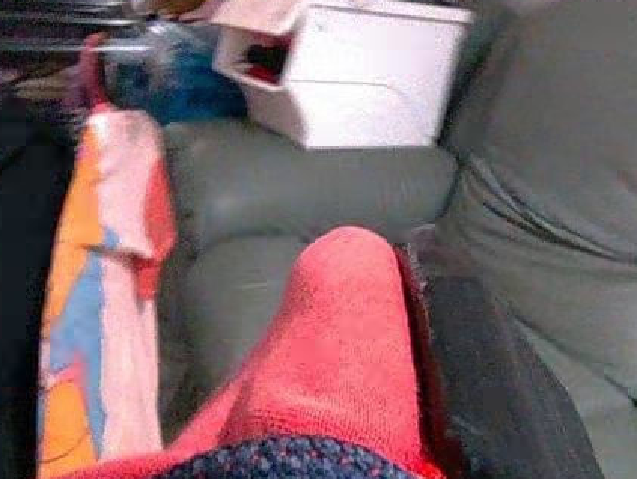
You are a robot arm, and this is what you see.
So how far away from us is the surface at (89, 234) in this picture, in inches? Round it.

approx. 21 inches

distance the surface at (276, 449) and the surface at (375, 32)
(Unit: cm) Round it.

approx. 106 centimeters

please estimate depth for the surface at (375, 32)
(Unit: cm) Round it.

approx. 105 centimeters

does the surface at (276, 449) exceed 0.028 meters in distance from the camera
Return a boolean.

true

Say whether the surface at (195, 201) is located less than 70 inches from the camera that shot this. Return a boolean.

true

